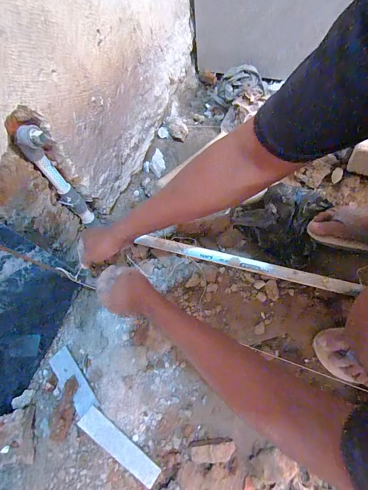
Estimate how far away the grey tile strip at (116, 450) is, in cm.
45.5
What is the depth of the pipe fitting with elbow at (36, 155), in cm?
49.1
